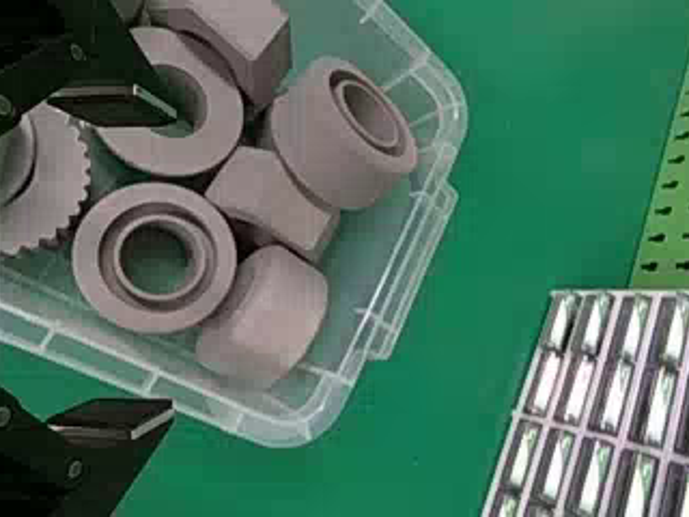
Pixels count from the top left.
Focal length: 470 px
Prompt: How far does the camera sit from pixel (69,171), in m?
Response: about 0.295 m

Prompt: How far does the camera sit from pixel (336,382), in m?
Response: about 0.282 m

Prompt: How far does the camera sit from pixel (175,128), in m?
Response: about 0.375 m

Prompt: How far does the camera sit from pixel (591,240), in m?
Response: about 0.625 m

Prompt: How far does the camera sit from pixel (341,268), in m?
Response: about 0.350 m

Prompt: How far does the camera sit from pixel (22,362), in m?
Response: about 0.328 m

